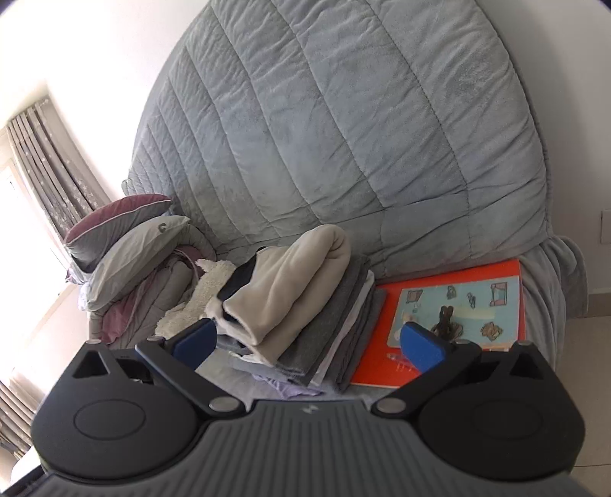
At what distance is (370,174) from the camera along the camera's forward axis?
1.345ft

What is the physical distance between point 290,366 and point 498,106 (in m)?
0.386

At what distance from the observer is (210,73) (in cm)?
51.9

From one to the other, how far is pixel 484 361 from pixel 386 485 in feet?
0.179

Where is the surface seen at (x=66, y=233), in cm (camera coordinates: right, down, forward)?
(-205.3, -17.4, 176.4)

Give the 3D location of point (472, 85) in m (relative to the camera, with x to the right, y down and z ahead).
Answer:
(0.192, -0.195, 0.247)

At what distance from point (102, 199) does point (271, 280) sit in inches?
100.58

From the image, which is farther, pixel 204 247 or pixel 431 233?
pixel 204 247

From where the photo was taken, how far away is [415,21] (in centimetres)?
24.3

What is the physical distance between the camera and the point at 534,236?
11.01 inches

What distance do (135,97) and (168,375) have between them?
3.940 feet

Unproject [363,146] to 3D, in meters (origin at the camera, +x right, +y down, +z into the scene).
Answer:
(0.082, -0.157, 0.390)

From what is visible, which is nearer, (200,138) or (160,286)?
(200,138)

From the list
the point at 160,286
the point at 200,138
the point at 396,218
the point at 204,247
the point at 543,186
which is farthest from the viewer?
the point at 204,247

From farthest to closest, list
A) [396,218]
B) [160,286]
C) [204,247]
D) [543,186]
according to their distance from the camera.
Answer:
[204,247]
[160,286]
[396,218]
[543,186]

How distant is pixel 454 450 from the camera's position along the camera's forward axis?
0.039 meters

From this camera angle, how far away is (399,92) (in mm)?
313

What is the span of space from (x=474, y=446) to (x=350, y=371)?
329mm

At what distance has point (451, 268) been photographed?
35.1 centimetres

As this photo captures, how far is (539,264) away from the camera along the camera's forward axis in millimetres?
284

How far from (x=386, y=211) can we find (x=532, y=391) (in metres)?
0.399

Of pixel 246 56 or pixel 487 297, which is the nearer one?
pixel 487 297

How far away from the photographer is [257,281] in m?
0.365
